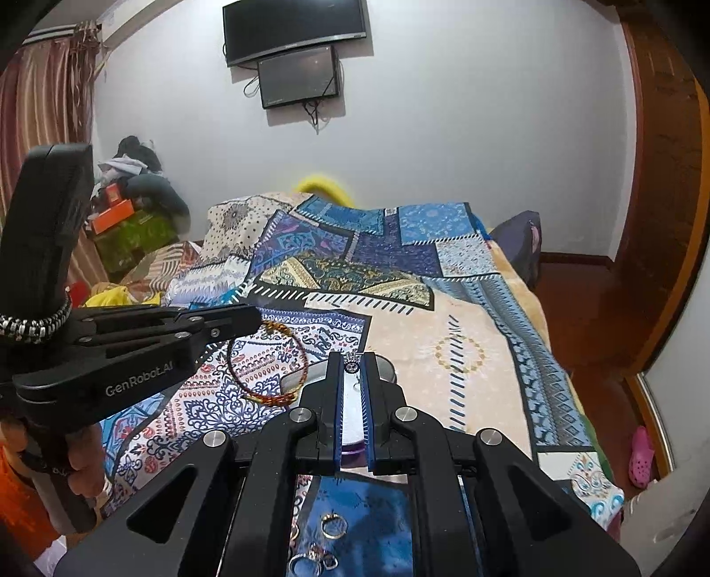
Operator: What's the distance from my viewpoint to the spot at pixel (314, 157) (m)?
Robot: 1.325 m
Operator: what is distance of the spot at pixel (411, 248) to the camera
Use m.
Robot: 0.647 m
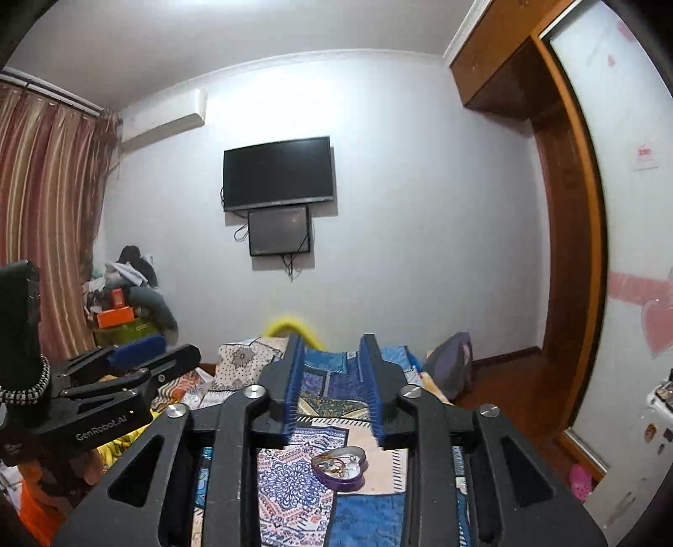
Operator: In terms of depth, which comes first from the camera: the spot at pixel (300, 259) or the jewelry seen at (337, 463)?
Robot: the jewelry seen at (337, 463)
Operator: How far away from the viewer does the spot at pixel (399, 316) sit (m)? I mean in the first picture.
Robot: 0.327 m
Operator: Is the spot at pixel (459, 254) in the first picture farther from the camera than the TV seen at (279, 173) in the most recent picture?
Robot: no
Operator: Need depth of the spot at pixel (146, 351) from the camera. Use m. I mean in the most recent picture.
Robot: 0.178 m
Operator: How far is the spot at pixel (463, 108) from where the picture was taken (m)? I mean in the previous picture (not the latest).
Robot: 1.051 m
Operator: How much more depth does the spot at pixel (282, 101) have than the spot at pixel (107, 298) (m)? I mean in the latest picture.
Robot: 0.304 m
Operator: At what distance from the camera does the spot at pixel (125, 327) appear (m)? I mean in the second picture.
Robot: 1.310 m
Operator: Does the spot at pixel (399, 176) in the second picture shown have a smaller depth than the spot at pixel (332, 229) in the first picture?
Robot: no
